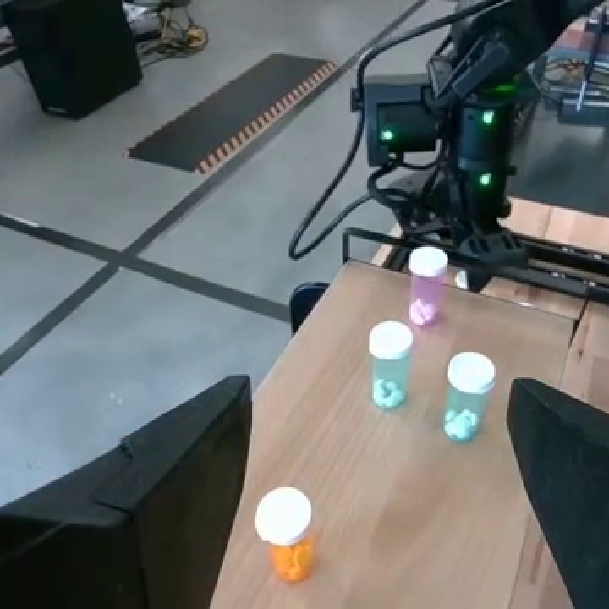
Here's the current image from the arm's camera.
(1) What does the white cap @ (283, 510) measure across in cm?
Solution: 2.6
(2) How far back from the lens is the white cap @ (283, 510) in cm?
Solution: 26.2
